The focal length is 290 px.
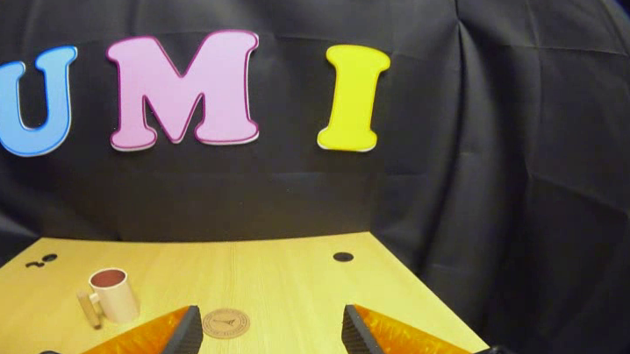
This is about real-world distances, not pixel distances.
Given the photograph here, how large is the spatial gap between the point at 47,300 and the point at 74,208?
13.51 inches

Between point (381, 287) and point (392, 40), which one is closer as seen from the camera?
point (381, 287)

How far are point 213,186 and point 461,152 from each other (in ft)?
2.404

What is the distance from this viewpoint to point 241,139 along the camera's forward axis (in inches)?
25.63

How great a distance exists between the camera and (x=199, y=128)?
1.992 ft

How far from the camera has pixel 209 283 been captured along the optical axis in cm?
55.6

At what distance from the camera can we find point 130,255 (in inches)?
24.09

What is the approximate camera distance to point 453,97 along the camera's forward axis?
2.632ft

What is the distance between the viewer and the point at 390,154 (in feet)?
2.579

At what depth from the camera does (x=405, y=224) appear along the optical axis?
2.860 ft

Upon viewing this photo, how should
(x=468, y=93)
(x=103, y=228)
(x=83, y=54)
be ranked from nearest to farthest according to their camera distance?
(x=83, y=54)
(x=103, y=228)
(x=468, y=93)

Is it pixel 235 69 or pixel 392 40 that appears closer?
pixel 235 69

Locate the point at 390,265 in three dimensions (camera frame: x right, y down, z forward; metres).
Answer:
(0.205, 0.254, 0.684)

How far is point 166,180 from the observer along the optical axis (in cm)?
63.4

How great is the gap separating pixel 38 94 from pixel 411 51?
3.387ft

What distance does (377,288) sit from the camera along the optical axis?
57.8cm

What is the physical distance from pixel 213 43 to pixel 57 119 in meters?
0.453

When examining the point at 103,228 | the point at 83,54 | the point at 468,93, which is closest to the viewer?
the point at 83,54

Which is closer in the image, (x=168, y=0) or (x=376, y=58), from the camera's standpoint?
(x=168, y=0)

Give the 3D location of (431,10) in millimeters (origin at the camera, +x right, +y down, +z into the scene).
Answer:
(407, -596, 702)

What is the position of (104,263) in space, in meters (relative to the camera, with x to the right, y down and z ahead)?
(-0.533, 0.256, 0.545)

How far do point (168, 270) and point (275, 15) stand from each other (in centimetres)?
76.2

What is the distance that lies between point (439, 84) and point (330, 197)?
52.3cm
